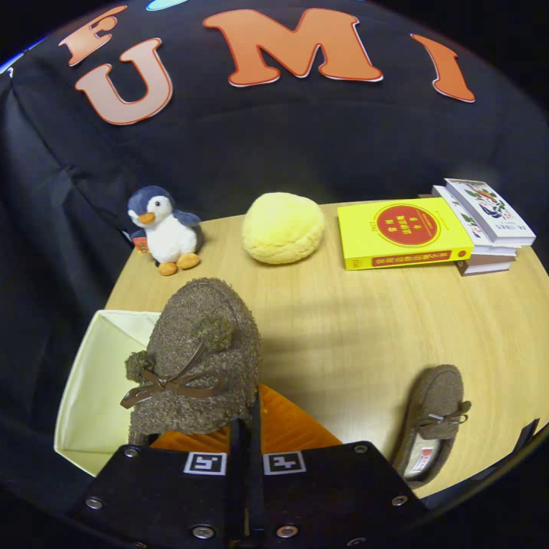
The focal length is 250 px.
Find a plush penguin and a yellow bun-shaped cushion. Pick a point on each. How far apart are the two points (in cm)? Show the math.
Plush penguin: at (173, 233), depth ≈ 51.7 cm
Yellow bun-shaped cushion: at (285, 218), depth ≈ 42.7 cm
Offset in the image plane ≈ 22.8 cm
Depth offset = 51.7 - 42.7 = 9.0 cm
Distance = √(offset in the image plane² + depth offset²) = √(22.8² + 9.0²) = 24.5 cm
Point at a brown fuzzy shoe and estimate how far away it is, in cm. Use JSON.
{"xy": [438, 410], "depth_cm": 20.9}
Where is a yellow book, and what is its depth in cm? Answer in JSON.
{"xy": [396, 231], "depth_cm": 41.0}
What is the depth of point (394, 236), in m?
0.405
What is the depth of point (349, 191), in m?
0.587
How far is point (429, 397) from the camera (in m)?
0.230
